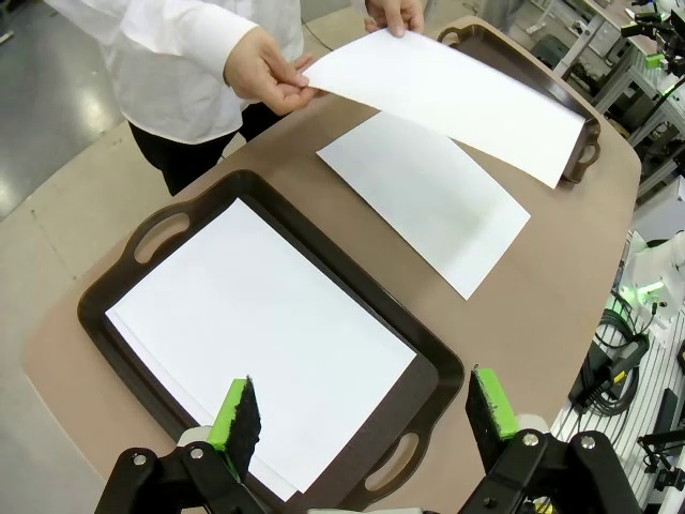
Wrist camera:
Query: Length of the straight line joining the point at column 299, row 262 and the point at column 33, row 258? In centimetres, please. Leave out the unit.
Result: 137.5
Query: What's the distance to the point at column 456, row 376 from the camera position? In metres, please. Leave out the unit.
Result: 0.447
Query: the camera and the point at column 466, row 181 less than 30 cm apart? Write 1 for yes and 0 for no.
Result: 0
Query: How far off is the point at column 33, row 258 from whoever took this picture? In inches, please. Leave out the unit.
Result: 46.1
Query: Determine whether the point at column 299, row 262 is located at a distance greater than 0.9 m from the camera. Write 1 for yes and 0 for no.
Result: 0
